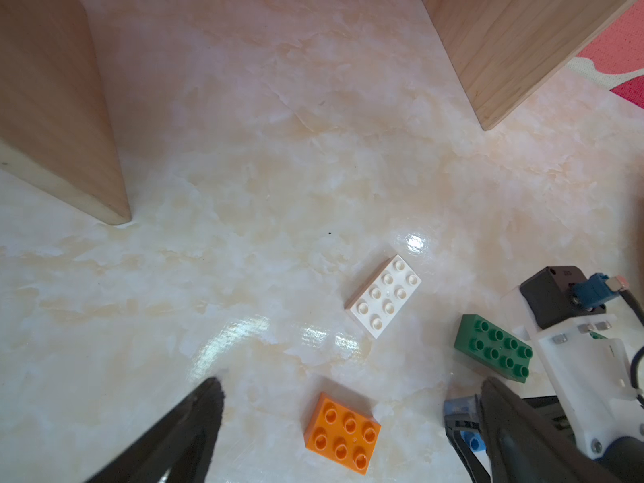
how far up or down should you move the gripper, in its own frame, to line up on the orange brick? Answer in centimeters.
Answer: Nudge it 11.7 centimeters down.
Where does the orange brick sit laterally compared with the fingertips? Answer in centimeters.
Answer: 0.8 centimeters left, roughly.
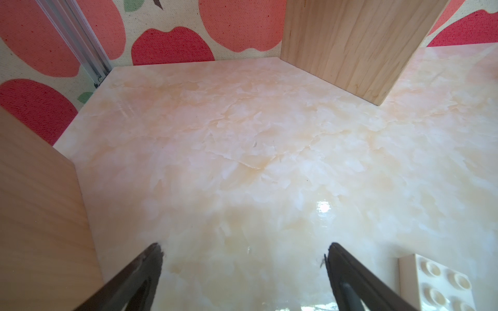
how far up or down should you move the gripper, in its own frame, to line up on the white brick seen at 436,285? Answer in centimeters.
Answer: Nudge it 4.1 centimeters down.
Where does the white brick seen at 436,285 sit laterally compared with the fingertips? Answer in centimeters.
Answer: 13.0 centimeters right, roughly.
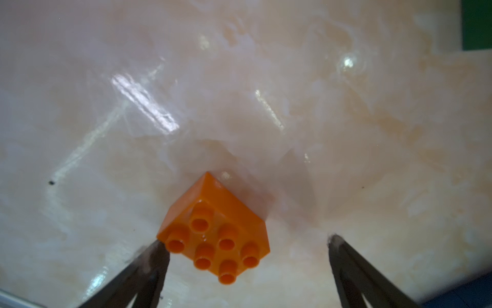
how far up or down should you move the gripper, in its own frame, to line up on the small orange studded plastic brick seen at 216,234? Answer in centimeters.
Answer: Nudge it 1.8 centimeters up.
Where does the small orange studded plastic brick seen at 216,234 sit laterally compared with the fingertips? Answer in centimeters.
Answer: 1.5 centimeters left, roughly.
